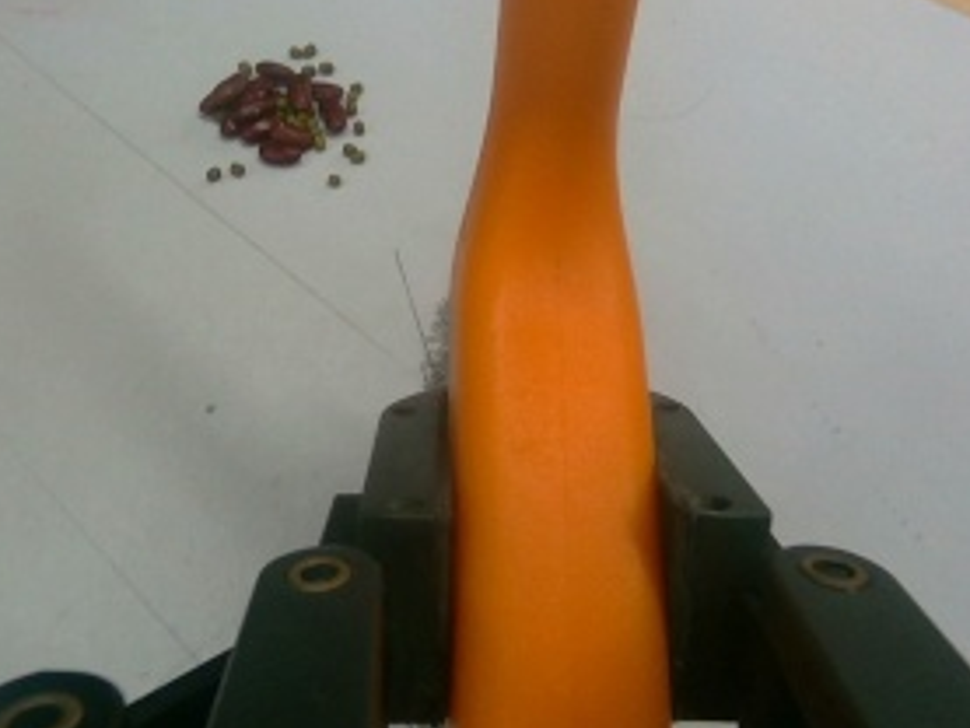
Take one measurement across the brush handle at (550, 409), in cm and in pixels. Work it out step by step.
Real span ~ 2.4 cm
Opposite edges: (449, 409), (649, 409)
Span in the image = 649 - 449 = 200 px
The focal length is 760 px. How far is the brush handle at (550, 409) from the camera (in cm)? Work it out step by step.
Distance = focal length * real span / span in the image = 760 * 2.4 / 200 = 9.1 cm
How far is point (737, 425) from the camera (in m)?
0.217
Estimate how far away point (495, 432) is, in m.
0.087
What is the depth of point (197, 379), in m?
0.217
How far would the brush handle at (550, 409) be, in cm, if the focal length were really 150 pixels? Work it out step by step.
Distance = focal length * real span / span in the image = 150 * 2.4 / 200 = 1.8 cm
